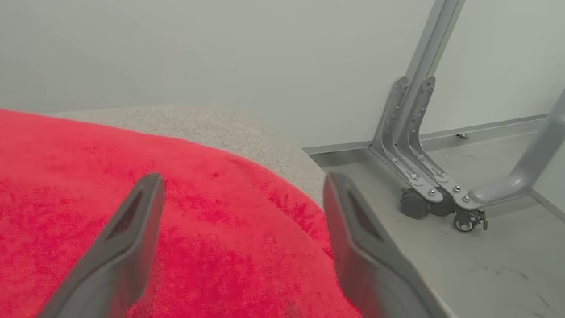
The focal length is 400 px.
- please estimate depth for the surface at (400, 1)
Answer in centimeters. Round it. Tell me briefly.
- Measured from the camera, the surface at (400, 1) is 78 centimetres away.
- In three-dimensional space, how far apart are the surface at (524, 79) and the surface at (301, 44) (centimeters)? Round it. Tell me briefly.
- Measured point to point, the surface at (524, 79) and the surface at (301, 44) are 66 centimetres apart.
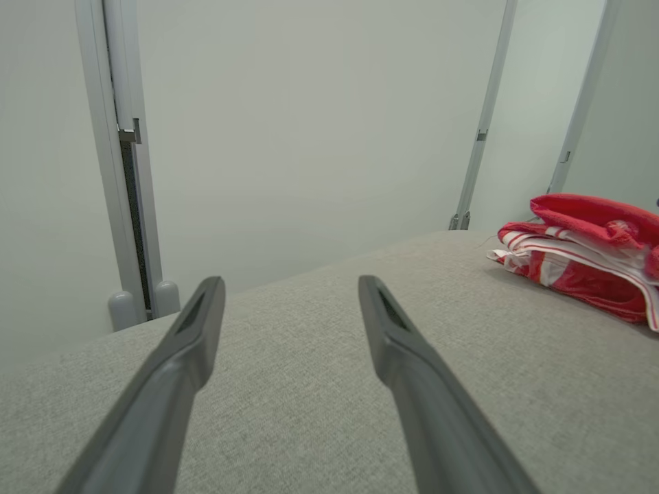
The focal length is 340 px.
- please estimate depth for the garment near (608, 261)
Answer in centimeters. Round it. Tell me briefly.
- Measured from the camera, the garment near (608, 261) is 32 centimetres away.
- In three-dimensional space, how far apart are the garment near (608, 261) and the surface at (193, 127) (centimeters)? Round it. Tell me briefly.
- Measured point to point, the garment near (608, 261) and the surface at (193, 127) are 55 centimetres apart.
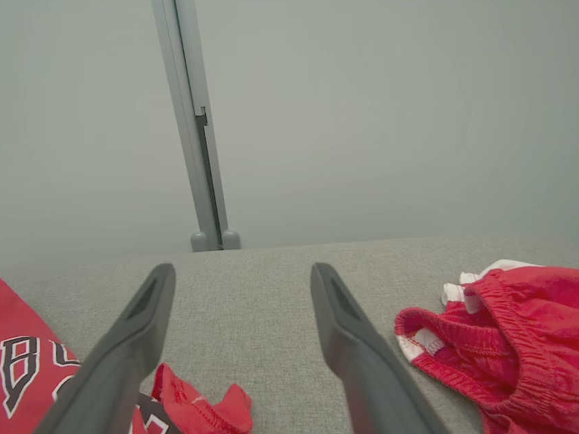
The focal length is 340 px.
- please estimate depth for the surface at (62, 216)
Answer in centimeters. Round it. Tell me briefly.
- Measured from the camera, the surface at (62, 216) is 72 centimetres away.
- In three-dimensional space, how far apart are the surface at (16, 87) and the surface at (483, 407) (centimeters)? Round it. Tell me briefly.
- Measured point to point, the surface at (16, 87) and the surface at (483, 407) are 85 centimetres apart.
